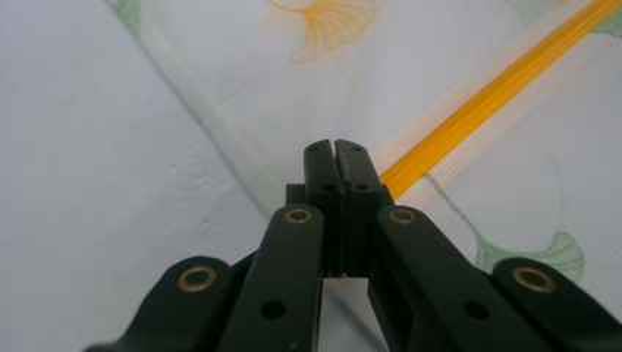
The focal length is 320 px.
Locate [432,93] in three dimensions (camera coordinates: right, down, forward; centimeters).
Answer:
(5.3, -3.6, 13.8)

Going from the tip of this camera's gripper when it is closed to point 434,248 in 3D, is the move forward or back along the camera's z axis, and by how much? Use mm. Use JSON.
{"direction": "back", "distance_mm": 47}

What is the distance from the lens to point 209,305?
55 mm

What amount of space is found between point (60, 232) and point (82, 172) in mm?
25

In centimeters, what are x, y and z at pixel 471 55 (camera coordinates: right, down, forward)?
(7.2, -5.5, 14.3)

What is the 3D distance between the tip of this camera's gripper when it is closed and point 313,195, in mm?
32

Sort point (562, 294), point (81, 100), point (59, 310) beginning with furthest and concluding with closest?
point (81, 100), point (59, 310), point (562, 294)

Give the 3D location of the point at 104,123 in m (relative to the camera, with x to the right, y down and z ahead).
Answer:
(-0.090, -0.023, 0.138)

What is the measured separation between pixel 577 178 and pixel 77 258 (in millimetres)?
194

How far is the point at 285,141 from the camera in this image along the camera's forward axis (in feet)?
0.433

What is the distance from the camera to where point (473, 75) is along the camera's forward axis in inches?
5.51

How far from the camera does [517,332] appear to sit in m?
0.047

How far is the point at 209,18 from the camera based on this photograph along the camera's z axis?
0.154 m

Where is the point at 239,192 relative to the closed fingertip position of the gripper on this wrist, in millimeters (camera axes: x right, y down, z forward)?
(-38, 5, 16)

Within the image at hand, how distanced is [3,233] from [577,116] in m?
0.234

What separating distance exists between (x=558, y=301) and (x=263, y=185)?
0.097 metres

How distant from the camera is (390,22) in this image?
14.6 cm

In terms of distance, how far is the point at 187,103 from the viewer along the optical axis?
14.0 centimetres

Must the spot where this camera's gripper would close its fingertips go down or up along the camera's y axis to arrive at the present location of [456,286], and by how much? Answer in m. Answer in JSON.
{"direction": "down", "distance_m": 0.017}

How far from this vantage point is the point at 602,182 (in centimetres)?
12.1

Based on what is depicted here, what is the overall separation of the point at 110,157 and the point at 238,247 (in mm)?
67

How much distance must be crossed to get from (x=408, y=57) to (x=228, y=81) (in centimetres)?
8.2

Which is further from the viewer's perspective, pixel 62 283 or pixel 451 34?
pixel 451 34

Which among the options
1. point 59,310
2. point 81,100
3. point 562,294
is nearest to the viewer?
point 562,294

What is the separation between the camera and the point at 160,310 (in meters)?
0.054

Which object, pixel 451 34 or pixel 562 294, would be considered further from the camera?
pixel 451 34

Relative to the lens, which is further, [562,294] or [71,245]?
[71,245]
